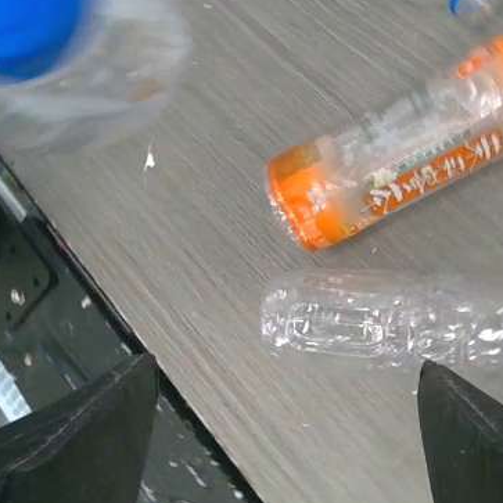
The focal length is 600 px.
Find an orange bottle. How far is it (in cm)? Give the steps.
Location: (493, 106)
Opposite edges: (436, 75), (481, 165)
Size in pixels = √((481 − 436)² + (165 − 75)²) = 101 px
Physical size ≈ 5.5 cm
Depth = focal length × physical size / size in pixels = 600 × 5.5 / 101 = 32.7 cm
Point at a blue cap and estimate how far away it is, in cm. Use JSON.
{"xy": [0, 13], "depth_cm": 8.1}
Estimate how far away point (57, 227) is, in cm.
49.9
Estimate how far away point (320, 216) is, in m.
0.349
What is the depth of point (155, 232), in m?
0.461
